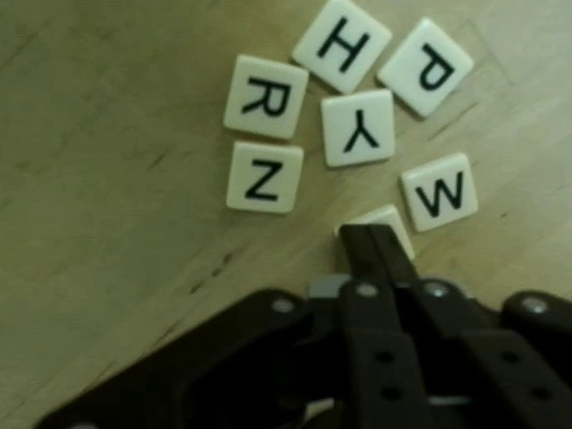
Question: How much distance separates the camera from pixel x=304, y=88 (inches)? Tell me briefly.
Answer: Seen from the camera, pixel x=304, y=88 lies at a depth of 6.0 in.

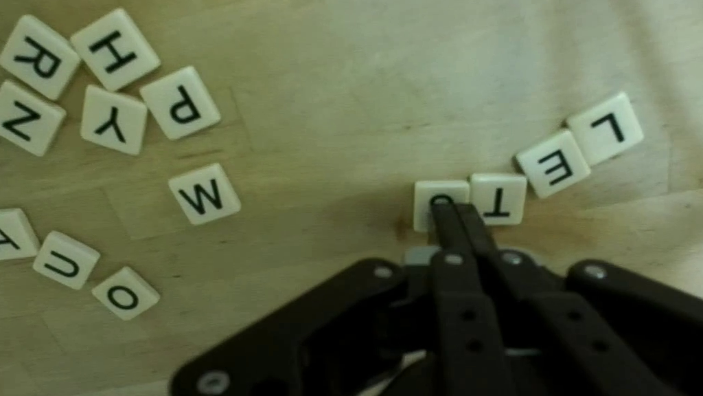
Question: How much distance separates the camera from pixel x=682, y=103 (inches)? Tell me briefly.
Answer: Seen from the camera, pixel x=682, y=103 lies at a depth of 6.2 in.

